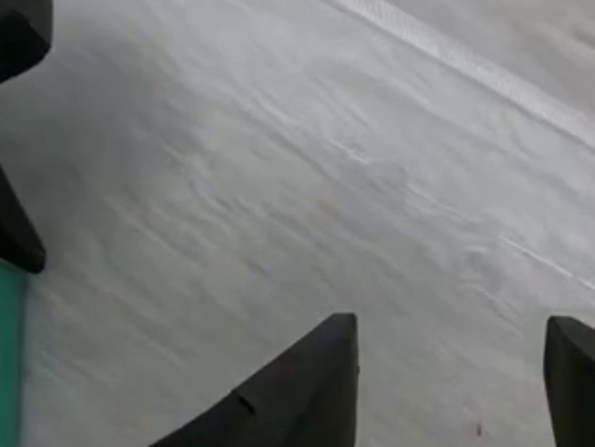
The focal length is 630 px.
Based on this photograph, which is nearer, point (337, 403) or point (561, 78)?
point (337, 403)

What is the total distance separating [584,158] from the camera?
236mm

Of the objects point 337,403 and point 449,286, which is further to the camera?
point 449,286

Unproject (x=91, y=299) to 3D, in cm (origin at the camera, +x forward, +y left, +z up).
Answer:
(26.1, 7.9, -3.0)

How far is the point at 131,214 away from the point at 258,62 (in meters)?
0.077

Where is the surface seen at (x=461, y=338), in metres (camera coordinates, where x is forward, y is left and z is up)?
(0.244, -0.066, -0.046)

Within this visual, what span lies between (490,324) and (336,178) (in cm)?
8.5

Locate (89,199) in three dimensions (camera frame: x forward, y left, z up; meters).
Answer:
(0.260, 0.079, 0.009)

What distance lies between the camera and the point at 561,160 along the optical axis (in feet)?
0.776

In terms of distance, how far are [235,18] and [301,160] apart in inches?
2.37

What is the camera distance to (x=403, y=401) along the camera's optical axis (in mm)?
248

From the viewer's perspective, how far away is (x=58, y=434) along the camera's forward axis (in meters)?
0.265

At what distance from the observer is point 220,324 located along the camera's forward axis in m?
0.255

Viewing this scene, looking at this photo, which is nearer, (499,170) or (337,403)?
(337,403)

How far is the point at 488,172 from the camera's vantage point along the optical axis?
240 mm

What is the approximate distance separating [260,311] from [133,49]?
0.113 meters

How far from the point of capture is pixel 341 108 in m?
0.246

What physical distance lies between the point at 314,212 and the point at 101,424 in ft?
0.395

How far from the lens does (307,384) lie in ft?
0.248

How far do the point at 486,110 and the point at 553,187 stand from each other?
4.1 cm

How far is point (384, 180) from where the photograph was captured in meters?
0.245
